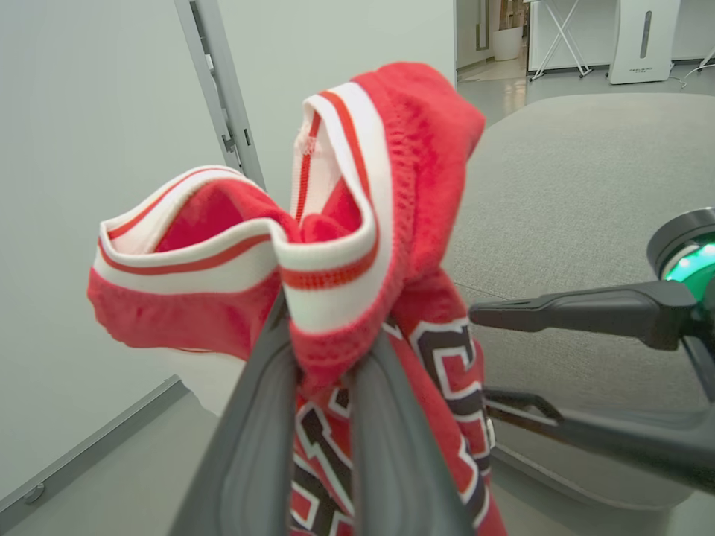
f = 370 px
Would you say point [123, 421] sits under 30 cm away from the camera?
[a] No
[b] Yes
a

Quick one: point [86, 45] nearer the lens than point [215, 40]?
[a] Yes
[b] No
a

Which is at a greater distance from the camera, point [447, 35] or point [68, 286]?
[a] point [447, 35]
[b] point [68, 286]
a

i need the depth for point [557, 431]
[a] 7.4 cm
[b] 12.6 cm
b

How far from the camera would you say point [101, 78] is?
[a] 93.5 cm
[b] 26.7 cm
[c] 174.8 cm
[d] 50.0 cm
d

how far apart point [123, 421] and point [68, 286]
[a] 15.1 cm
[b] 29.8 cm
b

